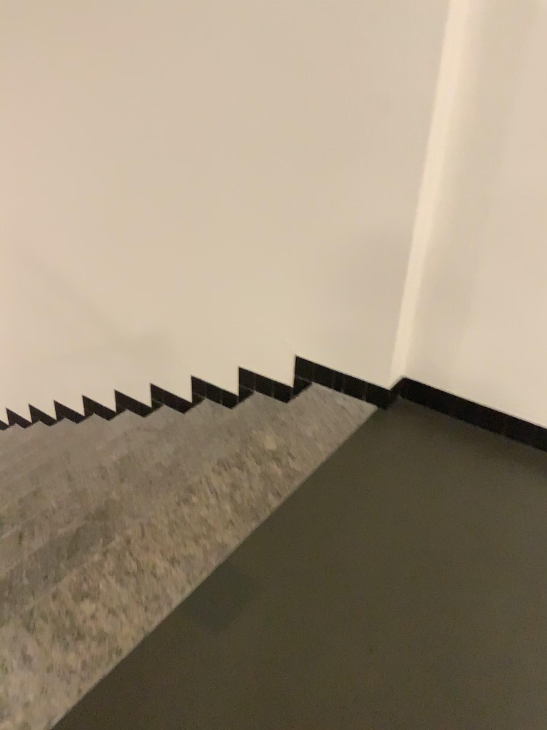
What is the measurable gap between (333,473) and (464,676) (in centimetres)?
76

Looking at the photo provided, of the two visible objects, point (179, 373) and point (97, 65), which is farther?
point (179, 373)

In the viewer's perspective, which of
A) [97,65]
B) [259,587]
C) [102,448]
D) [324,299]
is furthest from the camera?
[102,448]

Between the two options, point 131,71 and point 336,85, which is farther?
point 131,71

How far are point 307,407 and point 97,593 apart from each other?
43.1 inches

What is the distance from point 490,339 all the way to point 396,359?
366mm

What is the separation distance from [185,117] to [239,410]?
3.96 ft

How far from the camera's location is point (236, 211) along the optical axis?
2.48 meters

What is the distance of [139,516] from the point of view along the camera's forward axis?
6.30ft

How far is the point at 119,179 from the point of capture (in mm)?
2795

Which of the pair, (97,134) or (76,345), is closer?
(97,134)

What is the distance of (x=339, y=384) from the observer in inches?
99.6

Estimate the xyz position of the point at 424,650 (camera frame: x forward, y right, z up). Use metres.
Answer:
(1.49, 0.37, -0.72)

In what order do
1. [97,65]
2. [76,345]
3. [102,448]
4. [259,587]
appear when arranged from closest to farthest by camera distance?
[259,587] → [97,65] → [102,448] → [76,345]

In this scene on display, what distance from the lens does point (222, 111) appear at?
7.62 feet

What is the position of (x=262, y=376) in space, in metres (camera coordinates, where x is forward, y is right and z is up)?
(2.76, -0.05, -0.09)

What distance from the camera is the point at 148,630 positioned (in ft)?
4.96

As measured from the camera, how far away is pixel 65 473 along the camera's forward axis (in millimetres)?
2699

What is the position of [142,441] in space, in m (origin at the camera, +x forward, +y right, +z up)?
(2.75, -0.59, -0.38)

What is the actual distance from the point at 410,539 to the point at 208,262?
4.83ft

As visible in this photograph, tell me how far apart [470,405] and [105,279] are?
191 centimetres

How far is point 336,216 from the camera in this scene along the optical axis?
2.22 m

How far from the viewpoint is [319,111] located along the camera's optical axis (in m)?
2.09
